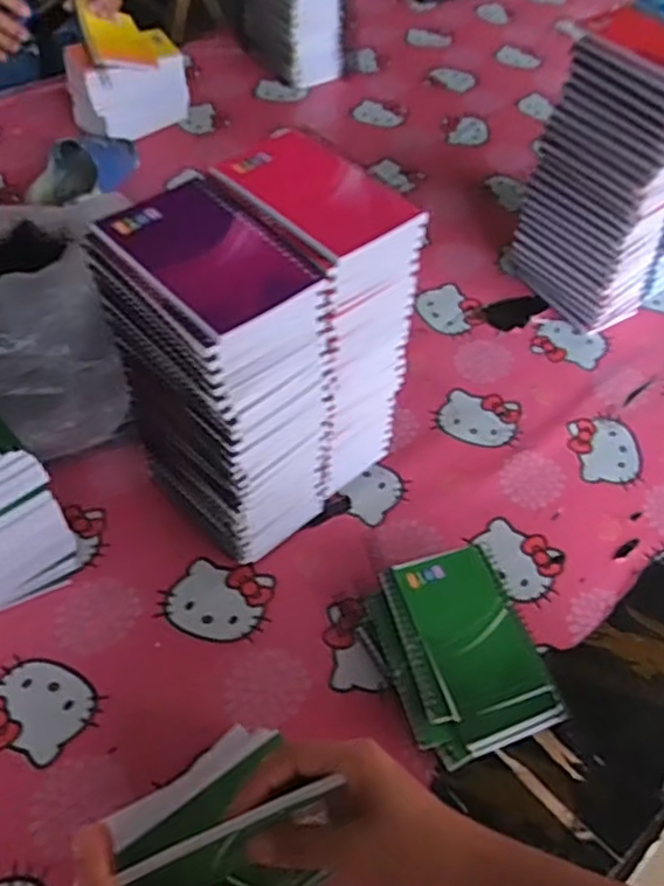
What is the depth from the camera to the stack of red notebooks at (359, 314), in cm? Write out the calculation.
Opposite edges: (271, 135), (384, 457)
Real span parallel to the image plane ≈ 28.2 cm
Span in the image = √((384 − 271)² + (457 − 135)²) = 341 px
Focal length ≈ 740 px
Distance from the camera = focal length × real span ÷ span in the image = 740 × 28.2 ÷ 341 = 61.2 cm
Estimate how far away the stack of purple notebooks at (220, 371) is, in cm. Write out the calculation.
Opposite edges: (181, 183), (283, 541)
Real span parallel to the image plane ≈ 28.9 cm
Span in the image = √((283 − 181)² + (541 − 183)²) = 372 px
Distance from the camera = focal length × real span ÷ span in the image = 740 × 28.9 ÷ 372 = 57.5 cm
